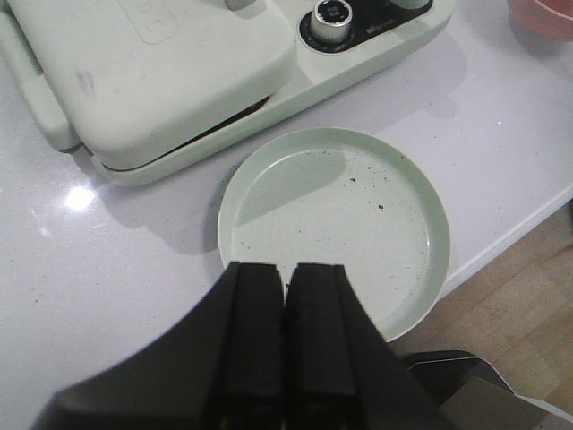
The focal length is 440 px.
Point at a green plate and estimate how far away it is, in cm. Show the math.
Location: (331, 196)
Edges: (236, 171), (447, 269)
Span in pixels = √((447 − 236)² + (269 − 171)²) = 233 px
Real span ≈ 18.4 cm
Depth = focal length × real span ÷ span in pixels = 440 × 18.4 ÷ 233 = 34.7 cm
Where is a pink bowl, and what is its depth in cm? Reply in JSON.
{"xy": [548, 18], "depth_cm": 44.4}
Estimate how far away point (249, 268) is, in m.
0.110
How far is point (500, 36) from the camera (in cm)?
47.3
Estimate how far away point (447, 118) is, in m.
0.425
